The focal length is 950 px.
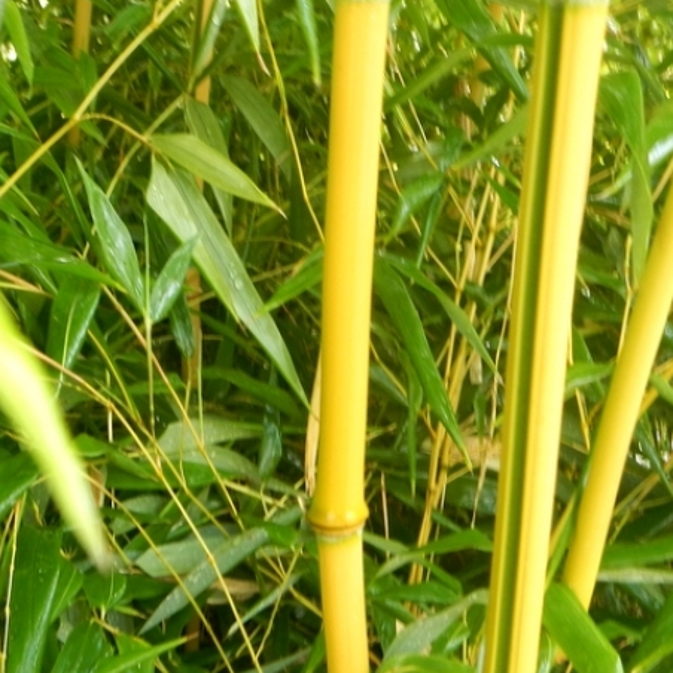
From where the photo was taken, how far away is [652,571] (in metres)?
0.44

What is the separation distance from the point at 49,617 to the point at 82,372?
14 cm

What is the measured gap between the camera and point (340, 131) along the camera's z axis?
32cm

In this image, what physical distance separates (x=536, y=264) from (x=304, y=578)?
35cm

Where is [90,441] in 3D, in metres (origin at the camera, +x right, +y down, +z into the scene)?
(-0.11, 0.05, 0.43)

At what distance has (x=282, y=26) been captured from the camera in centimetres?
64

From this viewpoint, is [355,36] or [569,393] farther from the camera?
[569,393]

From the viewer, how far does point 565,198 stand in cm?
28

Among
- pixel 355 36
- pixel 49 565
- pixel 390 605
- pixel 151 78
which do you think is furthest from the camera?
pixel 151 78

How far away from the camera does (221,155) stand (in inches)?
18.1

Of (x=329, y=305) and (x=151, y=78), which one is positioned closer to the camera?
(x=329, y=305)

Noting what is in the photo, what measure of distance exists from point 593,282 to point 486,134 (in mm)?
113

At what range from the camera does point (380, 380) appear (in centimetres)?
58

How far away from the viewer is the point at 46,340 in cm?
47

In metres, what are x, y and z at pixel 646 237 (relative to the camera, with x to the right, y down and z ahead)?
(0.12, -0.04, 0.38)

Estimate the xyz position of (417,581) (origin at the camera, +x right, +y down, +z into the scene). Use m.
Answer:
(0.05, 0.14, 0.55)

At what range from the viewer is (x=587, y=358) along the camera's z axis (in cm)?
52

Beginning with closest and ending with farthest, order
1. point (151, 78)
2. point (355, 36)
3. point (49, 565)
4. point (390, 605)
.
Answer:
1. point (355, 36)
2. point (49, 565)
3. point (390, 605)
4. point (151, 78)

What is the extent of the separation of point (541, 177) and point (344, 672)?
0.77 ft

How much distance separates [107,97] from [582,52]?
1.24 feet

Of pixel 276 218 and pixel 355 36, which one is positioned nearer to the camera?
pixel 355 36

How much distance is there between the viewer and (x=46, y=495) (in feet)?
1.59

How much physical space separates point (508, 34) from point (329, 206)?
174mm
